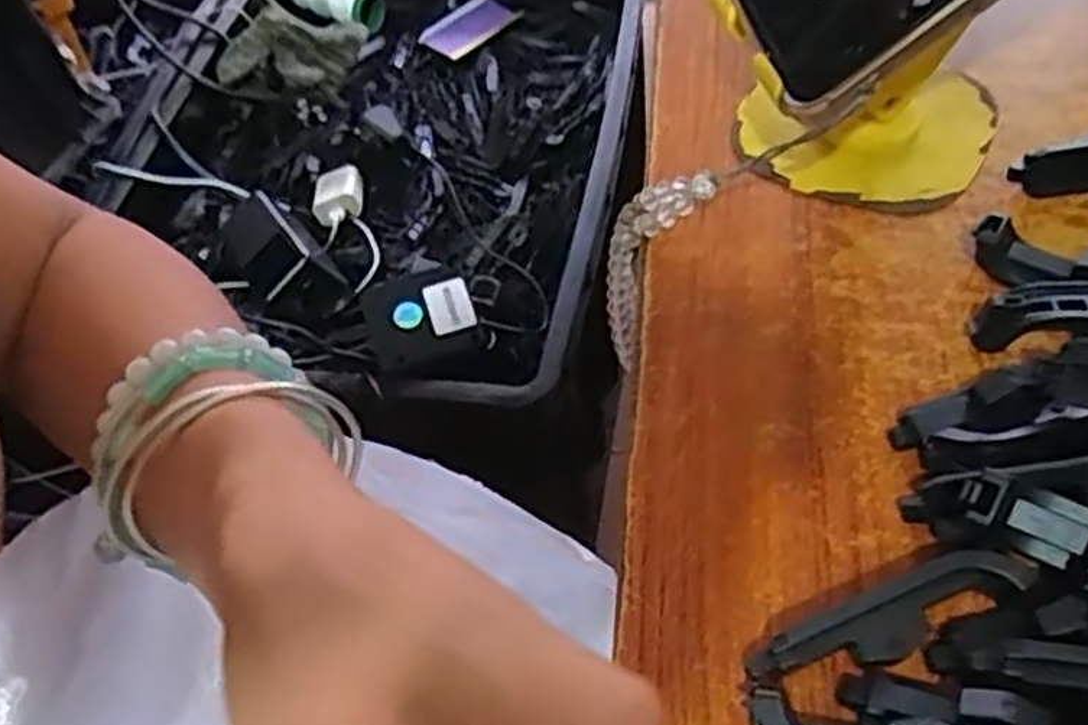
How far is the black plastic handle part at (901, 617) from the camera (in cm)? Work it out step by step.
Edge pixels: (746, 681), (1026, 565)
Real size ≈ 7.5 cm
Size in the image = √((1026 − 746)² + (681 − 565)²) = 303 px
Focal length ≈ 940 px
Distance from the camera = focal length × real size ÷ size in the image = 940 × 7.5 ÷ 303 = 23.3 cm
